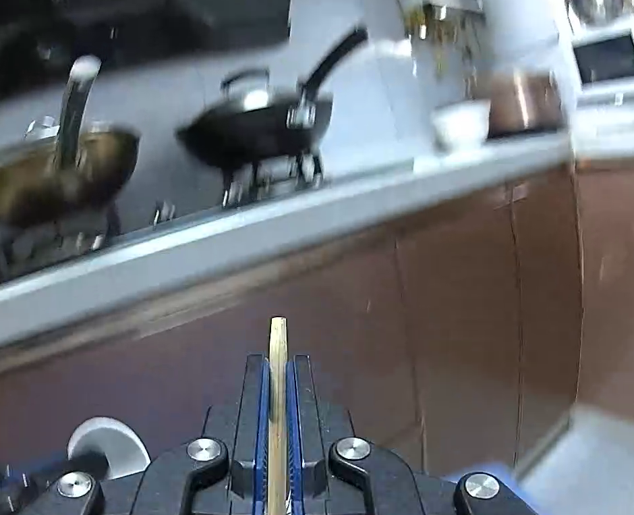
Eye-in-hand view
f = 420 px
In this picture, how far from the camera is the spot at (x=166, y=27) (millimeters)? A rough figure will do. Answer in a sentence.
Answer:
From the lens, the spot at (x=166, y=27) is about 796 mm away.
Need the farther of the spot at (x=225, y=142) and the spot at (x=294, y=54) from the camera. Answer in a sentence.
Answer:
In terms of distance to the camera, between the spot at (x=225, y=142) and the spot at (x=294, y=54) the larger belongs to the spot at (x=294, y=54).
Does the gap between the lens and the spot at (x=344, y=272) exceed 200 mm? (Y/N)
Answer:
Y
